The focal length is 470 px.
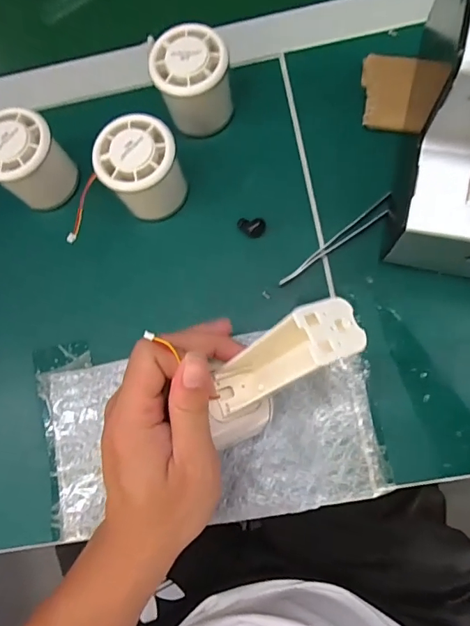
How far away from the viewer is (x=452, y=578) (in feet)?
1.36

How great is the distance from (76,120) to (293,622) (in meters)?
0.41

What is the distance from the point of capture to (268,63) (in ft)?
1.30

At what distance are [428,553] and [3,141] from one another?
49.3 centimetres

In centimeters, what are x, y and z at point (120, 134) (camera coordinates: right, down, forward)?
(-8.0, -12.4, 32.9)

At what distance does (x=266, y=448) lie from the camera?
327 mm

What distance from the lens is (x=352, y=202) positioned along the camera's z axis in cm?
35.7

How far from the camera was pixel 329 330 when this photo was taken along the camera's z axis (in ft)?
0.66

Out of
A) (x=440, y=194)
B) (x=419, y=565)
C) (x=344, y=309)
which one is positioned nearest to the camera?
(x=344, y=309)

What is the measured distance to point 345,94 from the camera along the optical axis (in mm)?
378

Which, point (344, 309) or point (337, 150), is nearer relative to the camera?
point (344, 309)

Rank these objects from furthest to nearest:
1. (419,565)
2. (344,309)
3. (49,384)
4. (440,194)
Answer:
(419,565) > (49,384) > (440,194) > (344,309)

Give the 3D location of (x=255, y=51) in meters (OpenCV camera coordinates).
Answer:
(0.017, -0.220, 0.397)

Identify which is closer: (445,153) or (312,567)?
(445,153)

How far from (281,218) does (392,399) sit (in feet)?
0.51

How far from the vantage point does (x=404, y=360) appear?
330 millimetres

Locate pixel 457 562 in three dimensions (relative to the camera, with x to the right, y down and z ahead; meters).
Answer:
(0.197, 0.220, 0.416)

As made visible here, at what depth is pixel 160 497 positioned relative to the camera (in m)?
0.24

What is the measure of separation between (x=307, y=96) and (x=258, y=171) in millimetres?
75

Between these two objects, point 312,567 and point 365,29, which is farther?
point 312,567

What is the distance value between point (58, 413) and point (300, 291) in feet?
0.66

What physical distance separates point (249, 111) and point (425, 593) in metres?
0.45

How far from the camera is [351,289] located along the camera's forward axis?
34.7 cm
